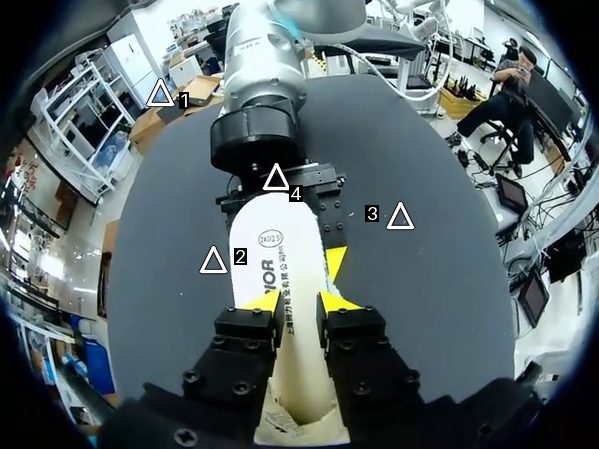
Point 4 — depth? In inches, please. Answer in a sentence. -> I'd estimate 7.0 in.
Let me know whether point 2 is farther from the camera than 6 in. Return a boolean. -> True
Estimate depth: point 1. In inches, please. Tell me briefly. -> Maybe 86.6 in.
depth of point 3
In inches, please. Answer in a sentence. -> I'd estimate 8.6 in.
